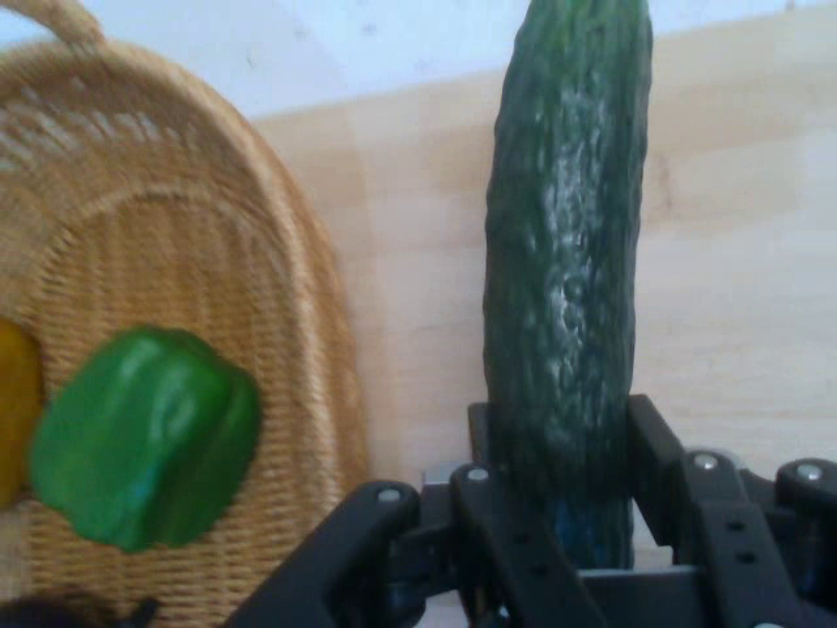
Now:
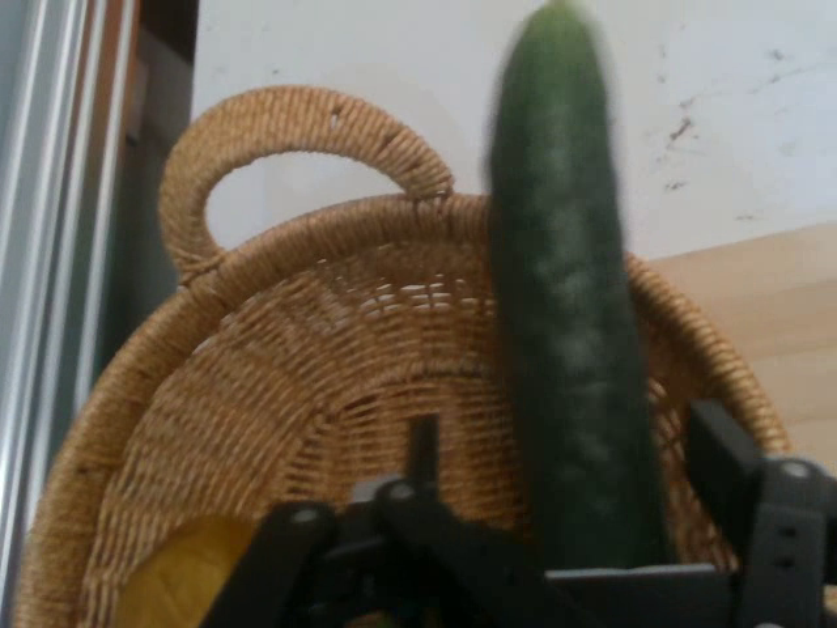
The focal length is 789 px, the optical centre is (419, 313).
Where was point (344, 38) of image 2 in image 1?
out of view
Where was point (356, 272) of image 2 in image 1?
[59, 102]
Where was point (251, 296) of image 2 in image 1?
out of view
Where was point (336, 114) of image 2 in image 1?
out of view
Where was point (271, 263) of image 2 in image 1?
out of view
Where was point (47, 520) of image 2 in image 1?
out of view
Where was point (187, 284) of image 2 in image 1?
out of view
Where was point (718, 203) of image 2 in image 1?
[391, 46]
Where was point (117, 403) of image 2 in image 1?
out of view
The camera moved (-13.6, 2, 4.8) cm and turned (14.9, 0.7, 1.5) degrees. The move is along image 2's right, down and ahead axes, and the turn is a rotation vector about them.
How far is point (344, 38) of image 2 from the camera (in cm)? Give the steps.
Match in image 1: out of view, so can't triangulate
Estimated depth ≈ 40.9 cm
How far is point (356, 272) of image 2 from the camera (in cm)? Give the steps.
Match in image 1: (59, 102)
Lens distortion: small
Without the rotation = (59, 102) rotated by (-14.9, -0.7, -1.5) degrees = (57, 321)
Shift in x = 57 − 356 = -299 px
Pixels from centre = 57 − 419 = -362 px
Depth = (focal length × move right − pixels from centre × move ahead) / shift = (789 × (-13.6) − (-362) × 4.8) / (-299) = (-10730.4 − (-1737.6)) / (-299) = -8992.8 / (-299) = 30.1 cm
